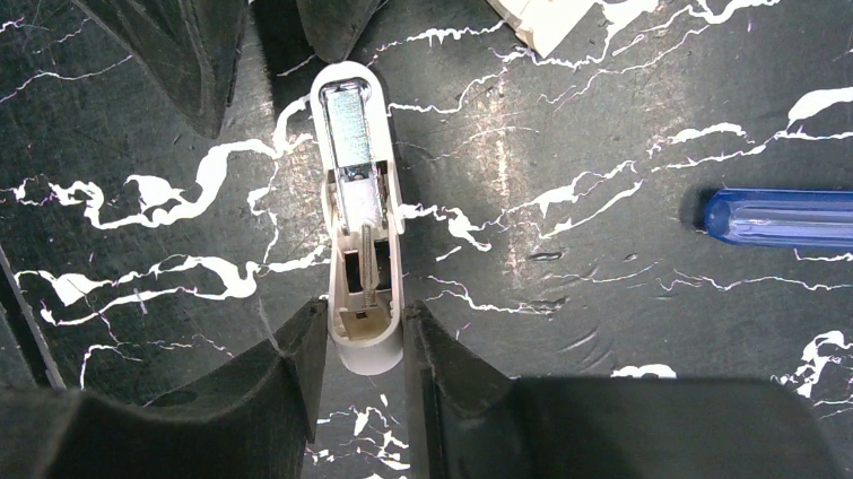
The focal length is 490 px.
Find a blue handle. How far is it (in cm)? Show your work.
Position in the image: (794, 218)
Endpoints: (785, 247), (787, 190)
Apparent span = √((787 - 785)² + (247 - 190)²) = 57 px
Actual span ≈ 2.1 cm
Distance from the camera = focal length × actual span / apparent span = 490 × 2.1 / 57 = 18.1 cm
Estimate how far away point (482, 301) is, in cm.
20.8
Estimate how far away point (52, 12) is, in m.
0.189
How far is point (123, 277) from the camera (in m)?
0.216
